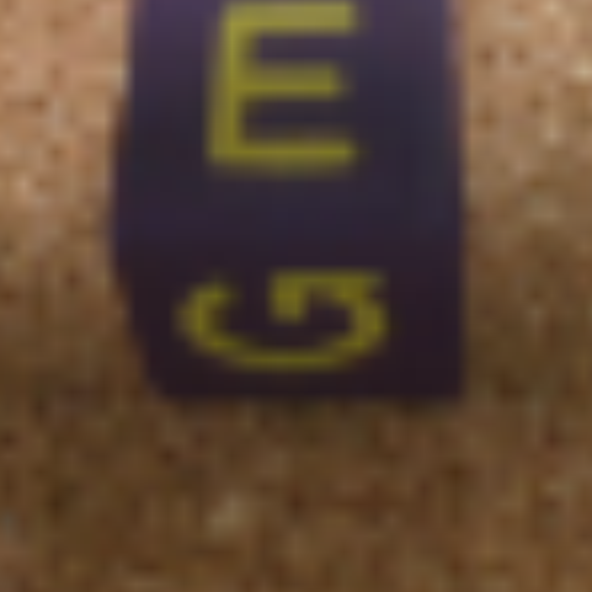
1. Tell me the distance from the camera to the spot at pixel [264, 248]. (in centimeters) Number only.
16.2
2. How far would I have to move to get from the spot at pixel [408, 472] to the spot at pixel [472, 120] in a straight line in centimeters? Number only.
4.7
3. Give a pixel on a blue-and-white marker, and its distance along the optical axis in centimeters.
blue-and-white marker not visible
4. Estimate how far from the lens the purple block at pixel [296, 184] is. (in centimeters) Number only.
16.2
